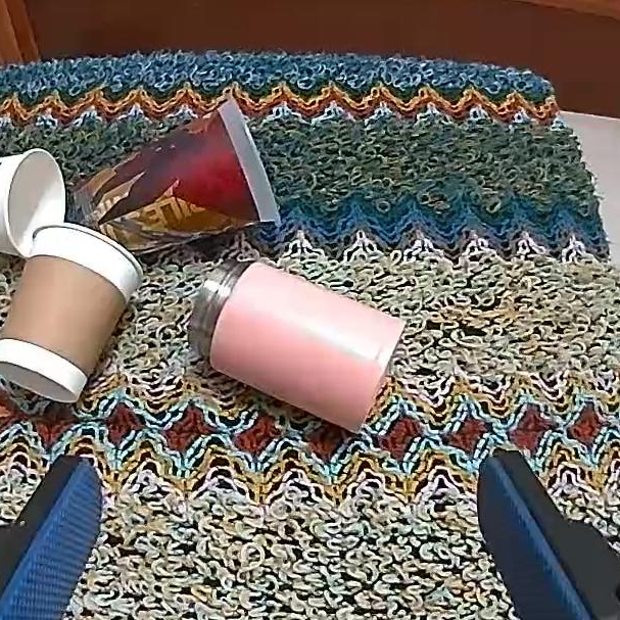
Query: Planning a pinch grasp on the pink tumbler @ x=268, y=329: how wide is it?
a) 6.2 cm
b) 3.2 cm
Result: a
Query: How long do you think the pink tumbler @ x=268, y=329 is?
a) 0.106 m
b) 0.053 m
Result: a
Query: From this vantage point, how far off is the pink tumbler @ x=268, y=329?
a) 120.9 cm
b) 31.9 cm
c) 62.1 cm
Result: b
